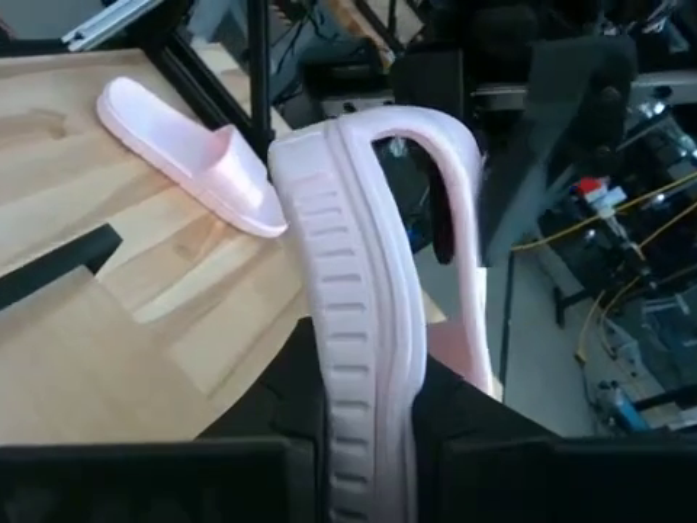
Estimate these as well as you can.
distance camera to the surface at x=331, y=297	0.083 m.
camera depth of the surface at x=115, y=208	0.437 m.
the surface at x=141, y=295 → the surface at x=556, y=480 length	0.421 m.
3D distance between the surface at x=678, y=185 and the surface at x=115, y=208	4.830 m.
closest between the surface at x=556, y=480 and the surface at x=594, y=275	The surface at x=556, y=480.
